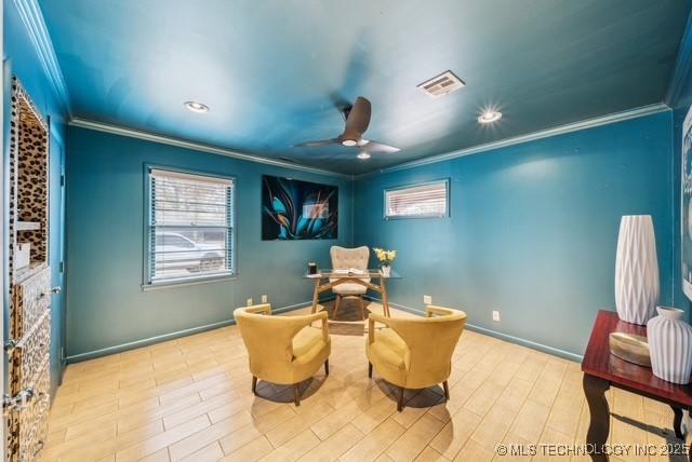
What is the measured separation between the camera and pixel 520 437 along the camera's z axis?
1739 mm

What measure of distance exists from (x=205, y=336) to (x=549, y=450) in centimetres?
336

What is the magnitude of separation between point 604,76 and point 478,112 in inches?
32.4

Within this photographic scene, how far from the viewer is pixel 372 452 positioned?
5.34 ft

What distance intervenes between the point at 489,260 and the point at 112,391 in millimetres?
3924

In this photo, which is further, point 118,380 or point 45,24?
point 118,380

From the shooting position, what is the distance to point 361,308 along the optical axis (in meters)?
4.10

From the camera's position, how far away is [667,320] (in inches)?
45.8

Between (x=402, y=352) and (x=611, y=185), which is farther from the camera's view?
(x=611, y=185)

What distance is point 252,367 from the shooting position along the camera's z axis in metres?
2.07

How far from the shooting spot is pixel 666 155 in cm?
223

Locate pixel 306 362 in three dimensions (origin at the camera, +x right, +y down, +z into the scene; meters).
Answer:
(-0.30, 0.99, 2.03)

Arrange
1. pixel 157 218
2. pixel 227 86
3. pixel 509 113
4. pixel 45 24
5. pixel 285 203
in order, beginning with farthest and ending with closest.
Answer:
pixel 285 203 → pixel 157 218 → pixel 509 113 → pixel 227 86 → pixel 45 24

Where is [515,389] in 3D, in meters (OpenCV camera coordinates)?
(1.41, 1.32, 2.24)

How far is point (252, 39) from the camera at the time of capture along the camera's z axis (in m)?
1.55

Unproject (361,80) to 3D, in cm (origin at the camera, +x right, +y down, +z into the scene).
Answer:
(11, -108, 193)

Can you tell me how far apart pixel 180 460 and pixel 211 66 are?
8.08 feet

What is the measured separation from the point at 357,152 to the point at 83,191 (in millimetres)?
2943

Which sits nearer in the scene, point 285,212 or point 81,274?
point 81,274

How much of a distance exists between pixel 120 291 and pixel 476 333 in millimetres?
4098

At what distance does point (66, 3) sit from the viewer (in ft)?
4.36

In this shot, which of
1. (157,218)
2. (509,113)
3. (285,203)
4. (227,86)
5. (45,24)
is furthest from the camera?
(285,203)

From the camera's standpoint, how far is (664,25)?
1.43 metres
